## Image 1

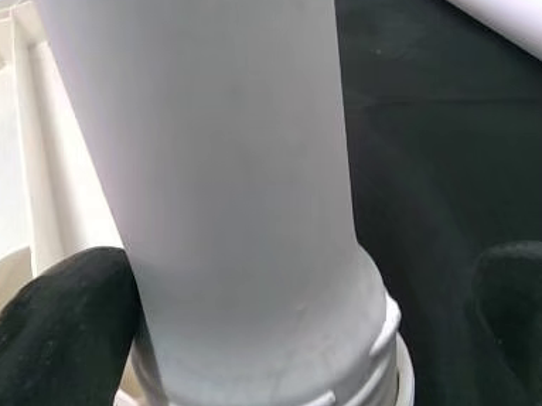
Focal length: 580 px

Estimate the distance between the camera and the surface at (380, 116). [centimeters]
23.9 centimetres

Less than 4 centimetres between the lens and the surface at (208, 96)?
nope

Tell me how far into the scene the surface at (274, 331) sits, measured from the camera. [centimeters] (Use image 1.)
8.2 centimetres

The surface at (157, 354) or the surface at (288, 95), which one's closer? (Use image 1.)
the surface at (288, 95)

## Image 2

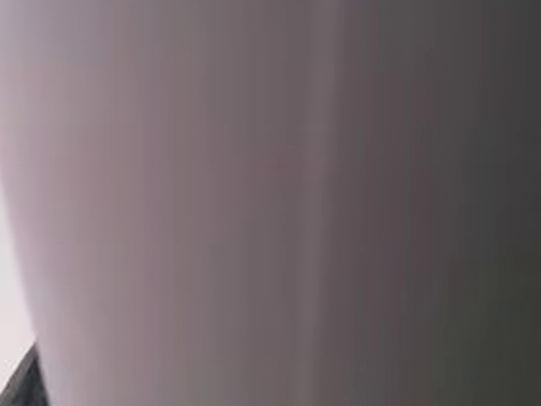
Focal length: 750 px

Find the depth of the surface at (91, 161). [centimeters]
5.2 centimetres

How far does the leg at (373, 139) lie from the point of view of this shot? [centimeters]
4.7 centimetres

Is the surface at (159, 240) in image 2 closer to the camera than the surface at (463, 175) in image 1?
yep

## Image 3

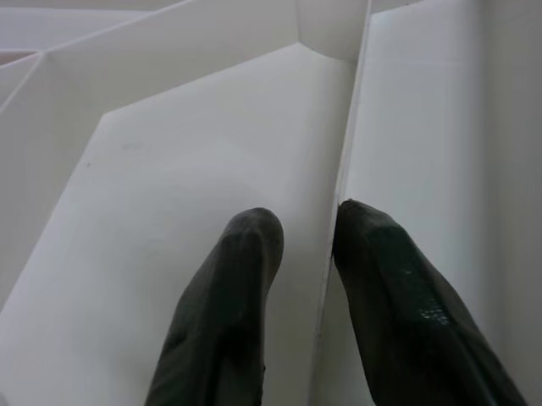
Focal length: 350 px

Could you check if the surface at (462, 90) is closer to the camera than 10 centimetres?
nope

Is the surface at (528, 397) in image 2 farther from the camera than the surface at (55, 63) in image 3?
nope

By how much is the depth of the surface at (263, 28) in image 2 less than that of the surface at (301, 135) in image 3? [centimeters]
12.8 centimetres

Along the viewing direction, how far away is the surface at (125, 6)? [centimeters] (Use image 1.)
6.2 centimetres

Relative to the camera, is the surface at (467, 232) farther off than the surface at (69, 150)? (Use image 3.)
nope

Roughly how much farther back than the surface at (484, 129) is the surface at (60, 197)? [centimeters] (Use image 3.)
4.0 centimetres

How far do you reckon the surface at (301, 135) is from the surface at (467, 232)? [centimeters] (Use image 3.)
8.8 centimetres

